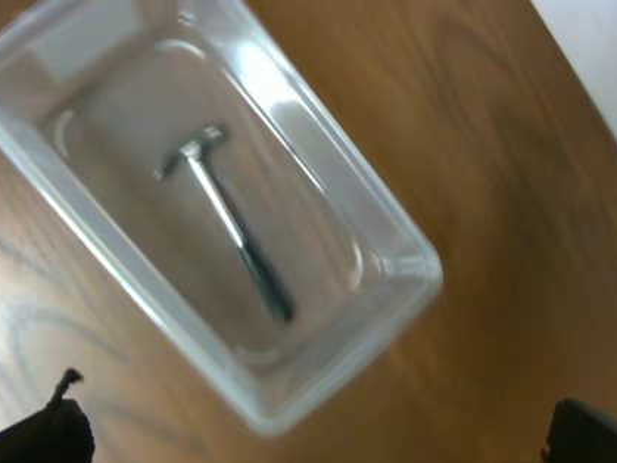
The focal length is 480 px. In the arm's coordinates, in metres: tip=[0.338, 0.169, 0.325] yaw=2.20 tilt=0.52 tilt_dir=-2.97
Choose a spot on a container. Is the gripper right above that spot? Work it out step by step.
Container: pixel (105, 75)
Spot straight below the gripper: (221, 314)
Error right in the image ≈ -0.101 m
Error up in the image ≈ 0.203 m
Image right, in the arm's axes = (cos(yaw), sin(yaw)) = (cos(2.20), sin(2.20)) = (-0.589, 0.808)
Image up, in the arm's axes = (-sin(yaw), cos(yaw)) = (-0.808, -0.589)
Move = error right × image right + error up × image up = -0.101 × (-0.589, 0.808) + 0.203 × (-0.808, -0.589) = (-0.105, -0.201) m
Target = tip + move = (0.338, 0.169) + (-0.105, -0.201) = (0.233, -0.032) m
Length of the move = √((-0.105)² + (-0.201)²) = 0.227 m
Lined up (within 0.02 m)? 0.227 ≥ 0.02, so no
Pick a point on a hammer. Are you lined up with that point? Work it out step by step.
Hammer: pixel (206, 139)
Spot straight below the gripper: (221, 314)
Error right in the image ≈ -0.015 m
Error up in the image ≈ 0.156 m
Image right, in the arm's axes = (cos(yaw), sin(yaw)) = (cos(2.20), sin(2.20)) = (-0.589, 0.808)
Image up, in the arm's axes = (-sin(yaw), cos(yaw)) = (-0.808, -0.589)
Move = error right × image right + error up × image up = -0.015 × (-0.589, 0.808) + 0.156 × (-0.808, -0.589) = (-0.117, -0.104) m
Target = tip + move = (0.338, 0.169) + (-0.117, -0.104) = (0.221, 0.065) m
Length of the move = √((-0.117)² + (-0.104)²) = 0.157 m
Lined up (within 0.02 m)? 0.157 ≥ 0.02, so no
